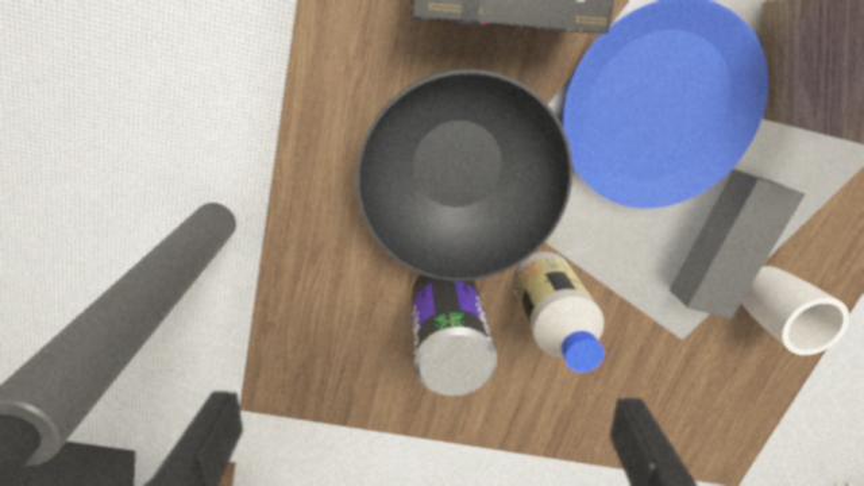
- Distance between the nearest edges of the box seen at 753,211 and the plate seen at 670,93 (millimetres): 12
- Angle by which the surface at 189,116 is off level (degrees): 0
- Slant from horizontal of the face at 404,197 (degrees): 33
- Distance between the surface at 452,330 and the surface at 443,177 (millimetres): 146
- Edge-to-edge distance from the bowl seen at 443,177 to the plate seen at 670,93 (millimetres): 21
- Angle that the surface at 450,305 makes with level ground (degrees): 90
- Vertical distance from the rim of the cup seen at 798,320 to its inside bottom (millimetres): 71
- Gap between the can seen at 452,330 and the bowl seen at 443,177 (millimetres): 11
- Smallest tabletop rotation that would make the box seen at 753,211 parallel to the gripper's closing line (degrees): 74
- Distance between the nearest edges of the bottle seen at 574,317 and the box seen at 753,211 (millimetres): 106
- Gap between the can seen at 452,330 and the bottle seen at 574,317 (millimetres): 36
